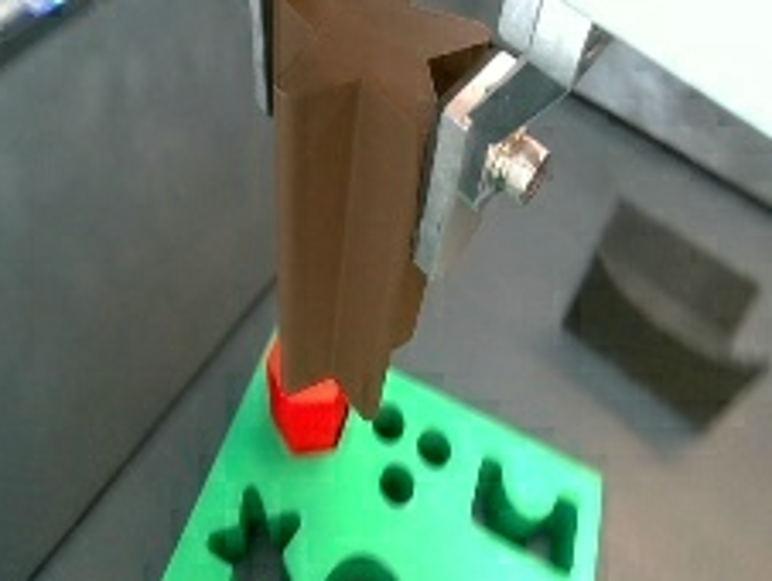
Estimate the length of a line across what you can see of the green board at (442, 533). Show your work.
Real size ≈ 25.1 cm
Endpoints: (186, 533), (599, 533)
Apparent size = 599 - 186 = 413 px
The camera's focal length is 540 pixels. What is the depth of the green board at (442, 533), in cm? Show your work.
Depth = focal length * real size / apparent size = 540 * 25.1 / 413 = 32.8 cm
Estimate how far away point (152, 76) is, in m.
0.402
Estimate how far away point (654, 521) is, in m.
0.378
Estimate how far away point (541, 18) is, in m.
0.094
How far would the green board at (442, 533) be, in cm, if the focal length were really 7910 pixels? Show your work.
Depth = focal length * real size / apparent size = 7910 * 25.1 / 413 = 480.7 cm
